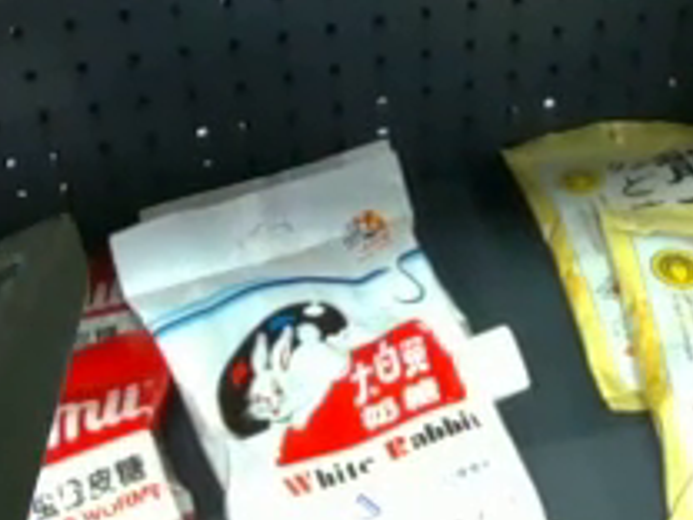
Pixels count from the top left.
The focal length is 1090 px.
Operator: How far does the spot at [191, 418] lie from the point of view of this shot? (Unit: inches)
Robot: 18.7 inches.
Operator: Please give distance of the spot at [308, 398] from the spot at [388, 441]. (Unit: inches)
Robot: 1.5 inches.
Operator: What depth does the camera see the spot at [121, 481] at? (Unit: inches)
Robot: 17.1 inches.
